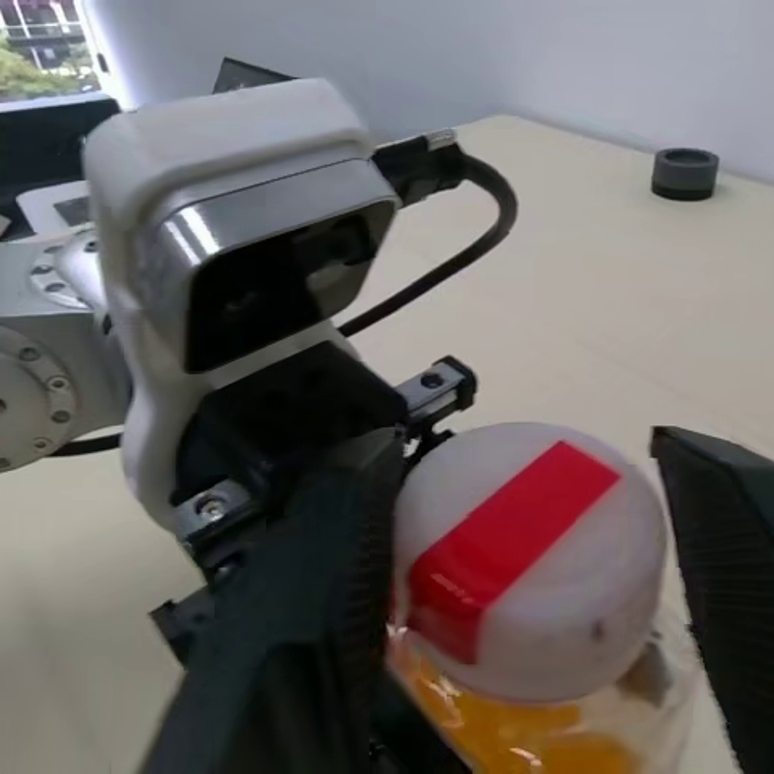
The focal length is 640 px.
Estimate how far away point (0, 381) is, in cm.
16.8
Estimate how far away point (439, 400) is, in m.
0.151
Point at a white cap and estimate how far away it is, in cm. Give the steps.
Location: (531, 539)
Edge pixels: (530, 424), (530, 700)
Size in the image = 700 - 424 = 276 px
Real size ~ 4.2 cm
Distance from the camera = focal length * real size / size in the image = 640 * 4.2 / 276 = 9.7 cm
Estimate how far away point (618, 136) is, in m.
0.691
